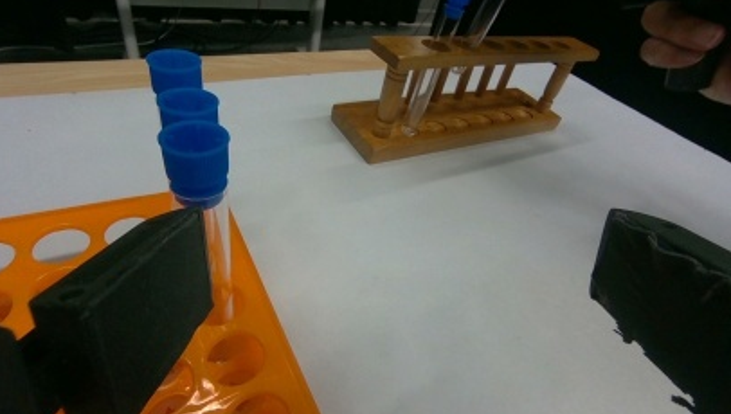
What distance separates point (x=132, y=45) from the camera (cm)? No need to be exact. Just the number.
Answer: 143
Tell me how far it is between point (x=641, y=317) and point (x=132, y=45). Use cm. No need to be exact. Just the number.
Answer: 175
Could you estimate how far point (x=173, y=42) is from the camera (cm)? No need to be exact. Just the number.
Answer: 176
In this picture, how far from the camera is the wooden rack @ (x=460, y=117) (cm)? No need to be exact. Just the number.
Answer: 36
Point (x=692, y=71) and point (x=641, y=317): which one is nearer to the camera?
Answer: point (x=641, y=317)
